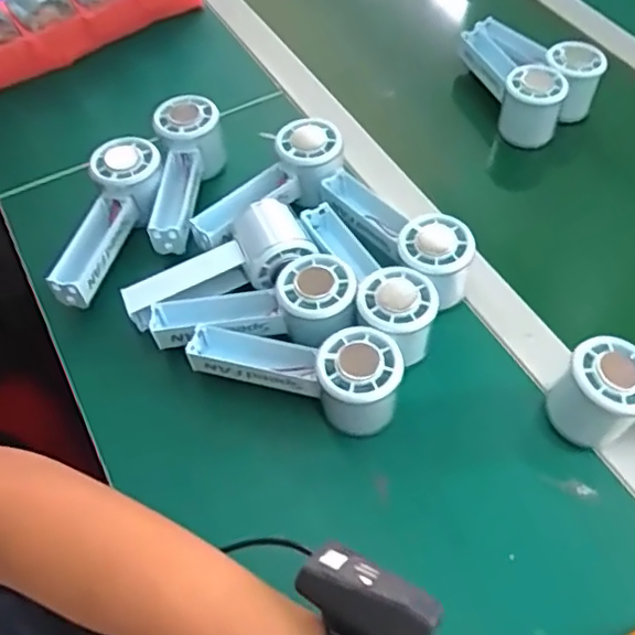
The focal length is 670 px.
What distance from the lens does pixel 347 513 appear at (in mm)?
458

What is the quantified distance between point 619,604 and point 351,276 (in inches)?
10.80

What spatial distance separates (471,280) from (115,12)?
0.486 m

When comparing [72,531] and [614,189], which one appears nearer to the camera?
[72,531]

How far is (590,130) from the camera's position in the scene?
116.7 cm

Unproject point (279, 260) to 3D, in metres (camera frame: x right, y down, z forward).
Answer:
(-0.029, -0.044, 0.517)

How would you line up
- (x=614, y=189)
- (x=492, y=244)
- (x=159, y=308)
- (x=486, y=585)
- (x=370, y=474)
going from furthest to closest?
(x=492, y=244) → (x=614, y=189) → (x=159, y=308) → (x=370, y=474) → (x=486, y=585)

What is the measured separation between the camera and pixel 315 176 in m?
0.573

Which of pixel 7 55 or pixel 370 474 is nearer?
pixel 370 474

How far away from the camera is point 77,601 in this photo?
352 mm

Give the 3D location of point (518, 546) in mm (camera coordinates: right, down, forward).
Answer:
(129, 146, 421)

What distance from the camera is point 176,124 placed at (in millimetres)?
594

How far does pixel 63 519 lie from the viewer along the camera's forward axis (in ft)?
1.142

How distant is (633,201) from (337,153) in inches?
35.48

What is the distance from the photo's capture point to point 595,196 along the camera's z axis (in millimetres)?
1281

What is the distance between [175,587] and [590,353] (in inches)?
11.39

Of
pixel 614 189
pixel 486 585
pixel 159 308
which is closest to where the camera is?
pixel 486 585

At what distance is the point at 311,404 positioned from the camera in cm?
48.8

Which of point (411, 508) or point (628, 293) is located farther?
point (628, 293)

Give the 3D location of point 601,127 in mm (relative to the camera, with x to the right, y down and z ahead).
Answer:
(508, -340, 1157)

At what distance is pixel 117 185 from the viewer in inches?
22.12

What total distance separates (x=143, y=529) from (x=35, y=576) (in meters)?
0.055

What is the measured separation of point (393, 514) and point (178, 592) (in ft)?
0.518
